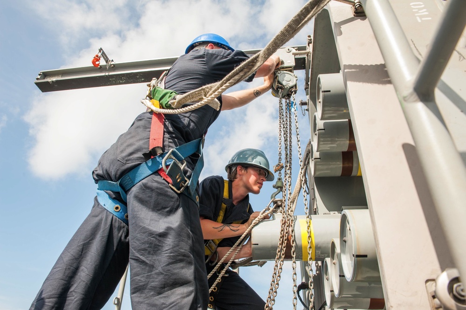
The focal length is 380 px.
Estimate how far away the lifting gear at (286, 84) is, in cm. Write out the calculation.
Edges: (284, 70), (284, 98)
True size ≈ 23.9 cm
Size in the image = 98 − 70 = 28 px
Distance = focal length × true size / size in the image = 380 × 23.9 / 28 = 324.4 cm
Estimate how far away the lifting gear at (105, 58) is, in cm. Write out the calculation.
Edges: (91, 62), (114, 62)
True size ≈ 27.5 cm
Size in the image = 114 − 91 = 23 px
Distance = focal length × true size / size in the image = 380 × 27.5 / 23 = 454.3 cm
